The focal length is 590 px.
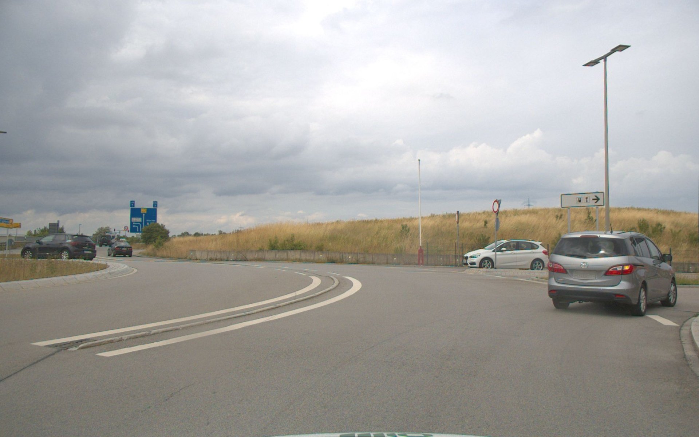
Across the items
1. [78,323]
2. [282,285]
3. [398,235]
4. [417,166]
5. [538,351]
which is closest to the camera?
[538,351]

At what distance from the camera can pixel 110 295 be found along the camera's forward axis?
45.3ft

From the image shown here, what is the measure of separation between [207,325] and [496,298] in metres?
7.78

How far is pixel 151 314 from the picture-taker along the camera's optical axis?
10.7 m

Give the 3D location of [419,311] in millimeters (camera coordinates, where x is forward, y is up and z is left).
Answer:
(11701, -1824, -1270)

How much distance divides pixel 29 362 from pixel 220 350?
2.19m

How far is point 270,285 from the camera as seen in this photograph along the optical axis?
17.3 metres

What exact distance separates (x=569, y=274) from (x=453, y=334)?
3709mm

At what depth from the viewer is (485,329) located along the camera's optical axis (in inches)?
371

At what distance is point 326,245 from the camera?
146ft

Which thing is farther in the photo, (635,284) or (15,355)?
(635,284)

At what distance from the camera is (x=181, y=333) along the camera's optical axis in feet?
28.8

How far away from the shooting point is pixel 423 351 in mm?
7567

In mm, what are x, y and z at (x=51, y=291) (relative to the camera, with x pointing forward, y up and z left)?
(14458, -1787, 7476)

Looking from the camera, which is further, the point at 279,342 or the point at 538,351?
the point at 279,342

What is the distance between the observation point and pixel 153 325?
9618 mm

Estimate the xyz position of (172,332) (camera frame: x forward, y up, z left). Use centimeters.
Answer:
(870, -165, 271)

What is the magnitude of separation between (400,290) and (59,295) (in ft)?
27.9

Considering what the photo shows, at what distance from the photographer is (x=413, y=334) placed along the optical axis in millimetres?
8865

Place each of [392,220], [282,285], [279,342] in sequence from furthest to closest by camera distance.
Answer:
[392,220]
[282,285]
[279,342]

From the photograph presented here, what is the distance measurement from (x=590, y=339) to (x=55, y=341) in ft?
24.9

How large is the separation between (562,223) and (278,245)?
23.6m

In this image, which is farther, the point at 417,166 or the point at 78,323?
the point at 417,166
